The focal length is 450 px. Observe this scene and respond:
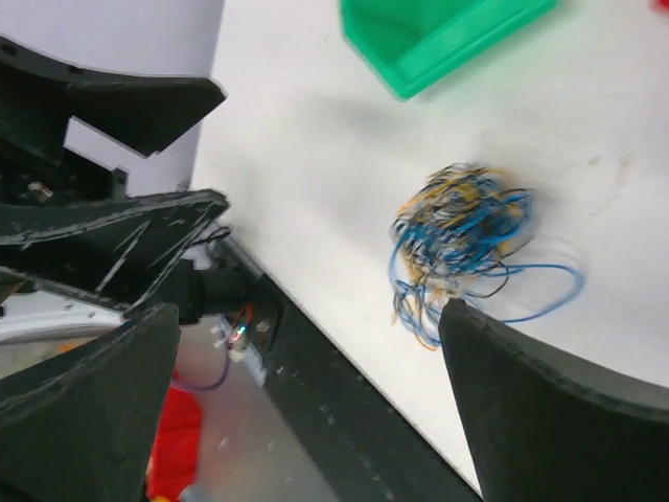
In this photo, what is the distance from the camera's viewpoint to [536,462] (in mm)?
88

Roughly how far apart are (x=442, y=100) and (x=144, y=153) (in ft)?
0.726

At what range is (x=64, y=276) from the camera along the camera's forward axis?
20.6 cm

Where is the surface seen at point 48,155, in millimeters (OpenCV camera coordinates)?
(-155, -52, 236)

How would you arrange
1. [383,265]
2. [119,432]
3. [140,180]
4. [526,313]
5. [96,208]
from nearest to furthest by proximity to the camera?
[119,432] < [96,208] < [526,313] < [383,265] < [140,180]

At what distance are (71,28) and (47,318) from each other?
1.359 ft

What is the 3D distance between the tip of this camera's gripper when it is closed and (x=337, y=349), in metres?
0.307

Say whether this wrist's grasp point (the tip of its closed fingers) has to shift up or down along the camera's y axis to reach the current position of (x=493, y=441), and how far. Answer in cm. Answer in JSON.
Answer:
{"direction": "down", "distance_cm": 2.6}

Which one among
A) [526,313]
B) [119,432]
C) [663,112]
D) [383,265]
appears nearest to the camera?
[119,432]

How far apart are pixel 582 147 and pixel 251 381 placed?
462 millimetres

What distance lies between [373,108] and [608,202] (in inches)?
8.55

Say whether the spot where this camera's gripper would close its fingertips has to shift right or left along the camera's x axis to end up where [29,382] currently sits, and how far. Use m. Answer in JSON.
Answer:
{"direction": "left", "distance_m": 0.047}

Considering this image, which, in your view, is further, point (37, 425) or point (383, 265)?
point (383, 265)

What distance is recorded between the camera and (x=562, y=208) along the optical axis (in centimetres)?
27.9

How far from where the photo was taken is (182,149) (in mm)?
779

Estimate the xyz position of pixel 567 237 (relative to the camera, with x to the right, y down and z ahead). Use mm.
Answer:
(140, -8, 277)

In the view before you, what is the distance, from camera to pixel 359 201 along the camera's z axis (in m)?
0.423

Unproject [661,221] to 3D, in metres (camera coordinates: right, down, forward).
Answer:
(0.170, -0.015, 0.241)

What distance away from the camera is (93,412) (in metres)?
0.088

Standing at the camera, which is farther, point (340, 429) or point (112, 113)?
point (340, 429)

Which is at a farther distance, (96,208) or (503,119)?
(503,119)

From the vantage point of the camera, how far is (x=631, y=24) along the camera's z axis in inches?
9.95

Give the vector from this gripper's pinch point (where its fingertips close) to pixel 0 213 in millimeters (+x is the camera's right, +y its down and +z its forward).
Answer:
(-134, -35, 35)

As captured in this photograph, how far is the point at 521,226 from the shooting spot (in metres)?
0.298

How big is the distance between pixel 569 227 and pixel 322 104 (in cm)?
28.4

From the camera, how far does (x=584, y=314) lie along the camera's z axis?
0.268 m

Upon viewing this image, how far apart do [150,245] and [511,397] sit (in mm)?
177
